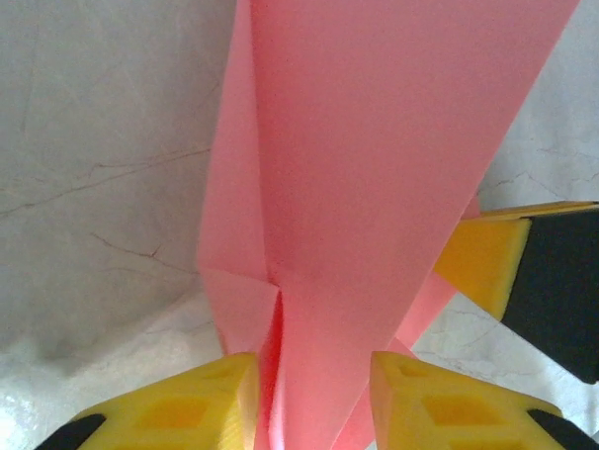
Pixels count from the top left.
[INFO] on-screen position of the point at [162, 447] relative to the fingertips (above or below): below
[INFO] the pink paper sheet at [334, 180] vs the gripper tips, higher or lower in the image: higher
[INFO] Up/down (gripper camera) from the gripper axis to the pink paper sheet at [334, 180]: up
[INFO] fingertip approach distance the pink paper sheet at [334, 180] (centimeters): 4
